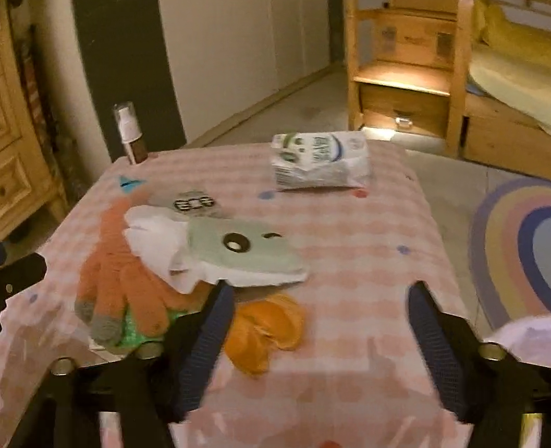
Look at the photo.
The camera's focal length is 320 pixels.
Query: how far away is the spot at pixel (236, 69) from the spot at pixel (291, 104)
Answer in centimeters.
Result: 44 cm
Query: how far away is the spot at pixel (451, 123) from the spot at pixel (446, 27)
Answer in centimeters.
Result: 51 cm
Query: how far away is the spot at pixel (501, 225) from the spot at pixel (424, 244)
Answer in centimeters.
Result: 77 cm
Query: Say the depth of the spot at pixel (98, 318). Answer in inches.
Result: 8 in
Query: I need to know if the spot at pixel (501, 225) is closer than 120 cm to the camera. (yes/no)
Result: Yes
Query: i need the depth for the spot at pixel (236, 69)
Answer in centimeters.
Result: 148 cm
